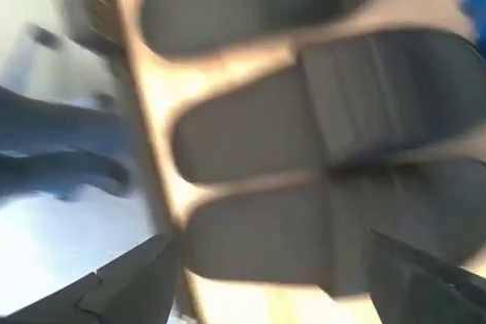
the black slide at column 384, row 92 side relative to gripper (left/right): right
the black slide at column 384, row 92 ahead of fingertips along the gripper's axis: 16.4 cm
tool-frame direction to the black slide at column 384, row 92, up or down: up
